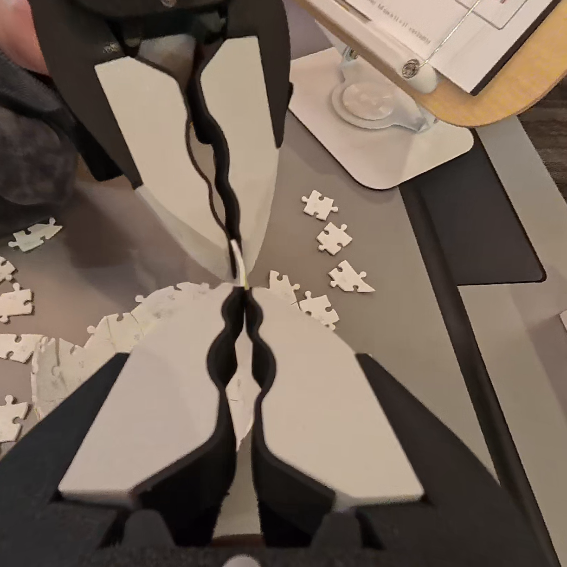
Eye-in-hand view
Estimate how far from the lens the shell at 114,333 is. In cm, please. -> About 24.9 centimeters.
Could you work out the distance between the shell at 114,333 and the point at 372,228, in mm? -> ~266 millimeters
